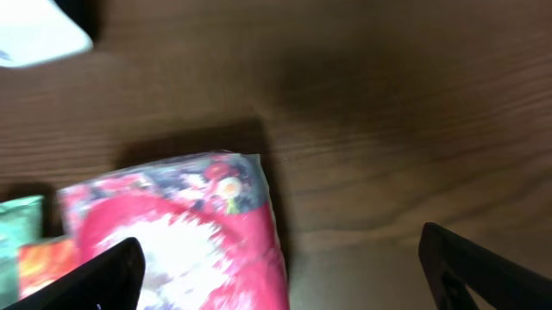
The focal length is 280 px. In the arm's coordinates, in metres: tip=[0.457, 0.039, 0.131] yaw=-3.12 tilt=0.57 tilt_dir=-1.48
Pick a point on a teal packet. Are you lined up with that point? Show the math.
Teal packet: at (20, 210)
Where the gripper would land: (281, 220)
Error right in the picture ≈ -0.202 m
Error up in the picture ≈ 0.006 m
Picture right, in the arm's axes = (cos(yaw), sin(yaw)) = (cos(-3.12), sin(-3.12)) = (-1.000, -0.022)
Picture up, in the arm's axes = (-sin(yaw), cos(yaw)) = (0.022, -1.000)
Move = error right × picture right + error up × picture up = -0.202 × (-1.000, -0.022) + 0.006 × (0.022, -1.000) = (0.202, -0.002) m
Target = tip + move = (0.457, 0.039) + (0.202, -0.002) = (0.659, 0.037) m
Distance to move = √(0.202² + (-0.002)²) = 0.202 m
Lined up (within 0.02 m)? 0.202 ≥ 0.02, so no
